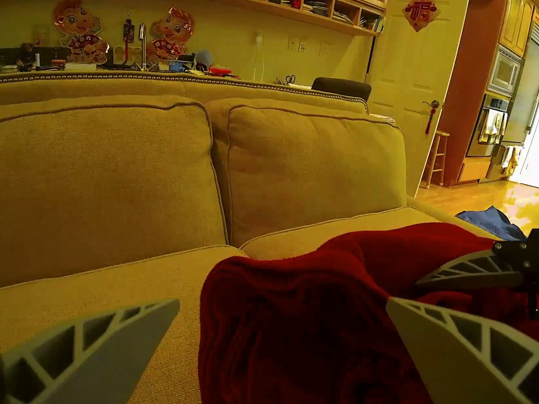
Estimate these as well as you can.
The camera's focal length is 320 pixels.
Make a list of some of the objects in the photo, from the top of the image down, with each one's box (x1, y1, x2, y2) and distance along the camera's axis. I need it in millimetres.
- red child figure decoration: [146, 7, 194, 63], 1887 mm
- microwave oven: [488, 44, 522, 97], 3200 mm
- black chair: [311, 77, 371, 102], 1721 mm
- beige couch cushion: [207, 99, 406, 245], 707 mm
- beige couch cushion: [240, 207, 438, 260], 624 mm

